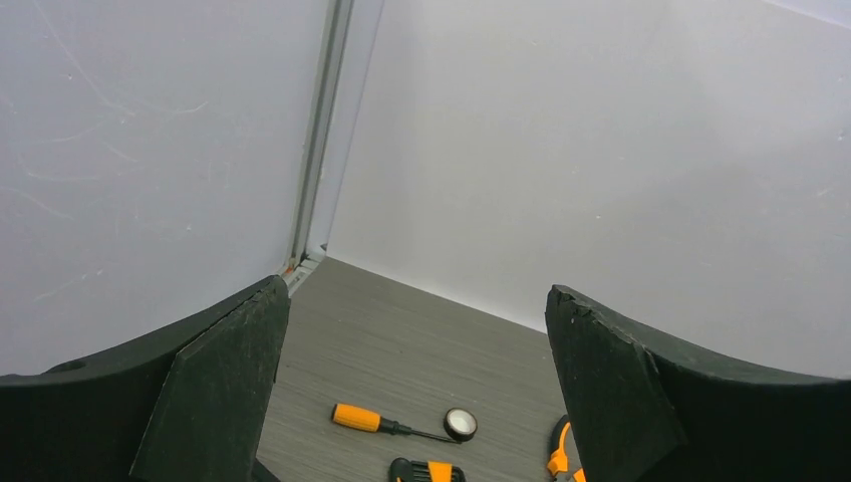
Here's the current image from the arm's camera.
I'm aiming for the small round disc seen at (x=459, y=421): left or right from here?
Right
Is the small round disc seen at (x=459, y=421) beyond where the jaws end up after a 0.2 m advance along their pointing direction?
No
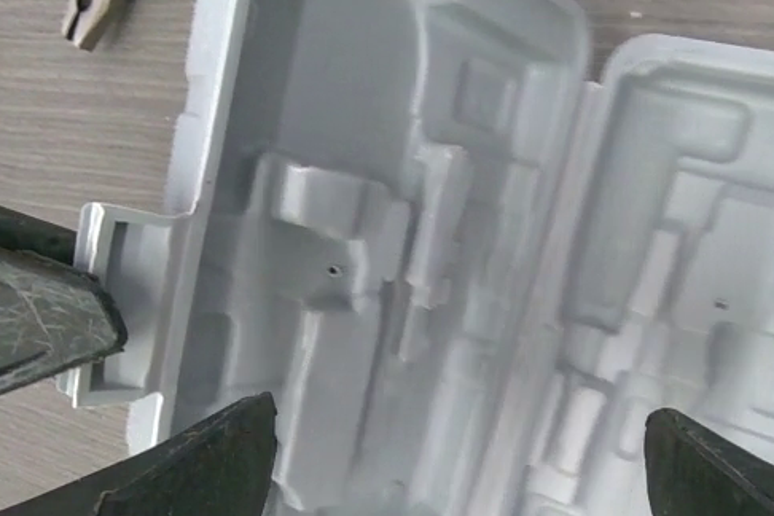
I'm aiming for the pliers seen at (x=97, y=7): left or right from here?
Left
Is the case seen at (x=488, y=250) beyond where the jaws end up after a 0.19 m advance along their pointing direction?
No
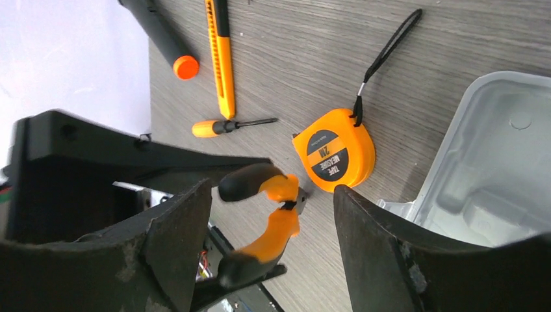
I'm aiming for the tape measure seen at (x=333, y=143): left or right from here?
Right
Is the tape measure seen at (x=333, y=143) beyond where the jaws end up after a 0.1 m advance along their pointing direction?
No
